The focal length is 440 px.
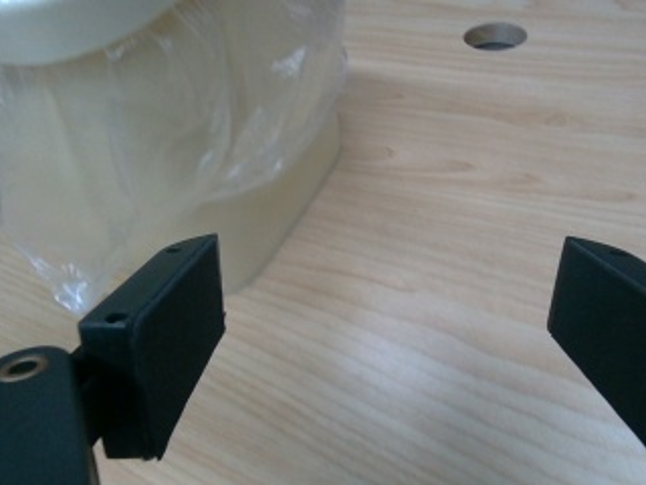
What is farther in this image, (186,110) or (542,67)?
(542,67)

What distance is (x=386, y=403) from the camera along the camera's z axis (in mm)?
175

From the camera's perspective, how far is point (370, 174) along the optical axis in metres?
0.267

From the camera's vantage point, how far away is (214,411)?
0.610ft

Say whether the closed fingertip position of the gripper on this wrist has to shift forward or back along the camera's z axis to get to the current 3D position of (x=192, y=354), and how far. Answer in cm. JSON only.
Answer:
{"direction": "back", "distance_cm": 2.7}

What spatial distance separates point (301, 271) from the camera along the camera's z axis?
0.744 feet

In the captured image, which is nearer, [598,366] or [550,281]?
[598,366]

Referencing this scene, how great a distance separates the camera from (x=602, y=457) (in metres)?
0.148

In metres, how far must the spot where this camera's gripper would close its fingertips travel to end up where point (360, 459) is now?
0.090

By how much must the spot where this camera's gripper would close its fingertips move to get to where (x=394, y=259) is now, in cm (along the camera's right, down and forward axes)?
(2.3, 0.2, 10.9)

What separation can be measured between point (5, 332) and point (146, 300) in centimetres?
21.7

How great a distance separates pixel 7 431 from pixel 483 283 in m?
0.187

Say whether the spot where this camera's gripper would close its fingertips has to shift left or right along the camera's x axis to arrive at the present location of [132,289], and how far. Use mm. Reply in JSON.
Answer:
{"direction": "left", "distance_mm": 46}

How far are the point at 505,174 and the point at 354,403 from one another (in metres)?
0.155

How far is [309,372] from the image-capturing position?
18.9 centimetres

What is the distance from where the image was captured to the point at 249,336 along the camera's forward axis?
207mm

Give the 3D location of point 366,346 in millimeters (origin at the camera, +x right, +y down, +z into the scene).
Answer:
(19, 46, 192)

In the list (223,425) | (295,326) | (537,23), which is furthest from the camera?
(537,23)

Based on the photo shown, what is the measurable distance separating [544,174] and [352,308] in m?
0.135

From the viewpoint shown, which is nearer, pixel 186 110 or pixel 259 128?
pixel 186 110

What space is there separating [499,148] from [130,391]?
250 millimetres

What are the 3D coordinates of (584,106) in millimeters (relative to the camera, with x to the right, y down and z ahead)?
(169, -88, 274)

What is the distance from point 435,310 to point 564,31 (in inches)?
11.15

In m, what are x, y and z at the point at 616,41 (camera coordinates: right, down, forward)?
(0.220, -0.151, 0.317)

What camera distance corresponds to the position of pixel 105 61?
0.454 ft

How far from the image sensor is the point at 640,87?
0.908ft

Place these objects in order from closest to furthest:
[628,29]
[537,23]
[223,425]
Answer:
[223,425], [628,29], [537,23]
